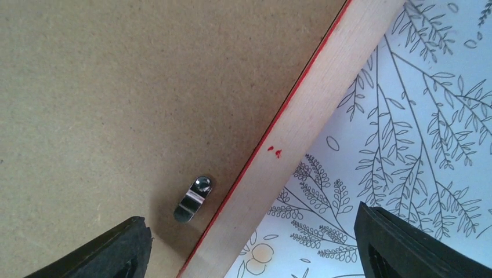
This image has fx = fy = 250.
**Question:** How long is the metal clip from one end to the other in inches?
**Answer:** ~0.9 inches.

